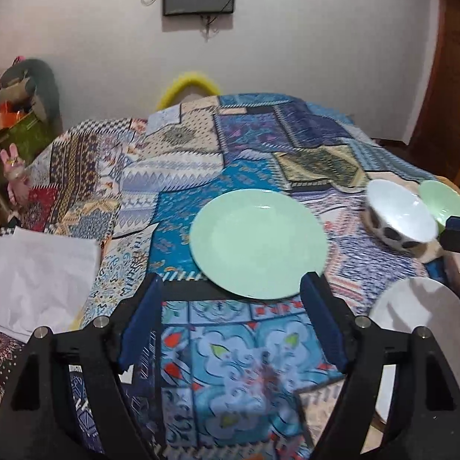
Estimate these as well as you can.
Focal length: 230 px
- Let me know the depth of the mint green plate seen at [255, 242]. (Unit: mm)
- 305mm
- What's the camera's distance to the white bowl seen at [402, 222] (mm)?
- 320mm
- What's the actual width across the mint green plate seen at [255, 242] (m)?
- 0.182m
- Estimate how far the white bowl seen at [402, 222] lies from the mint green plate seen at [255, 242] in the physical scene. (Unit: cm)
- 26.9cm
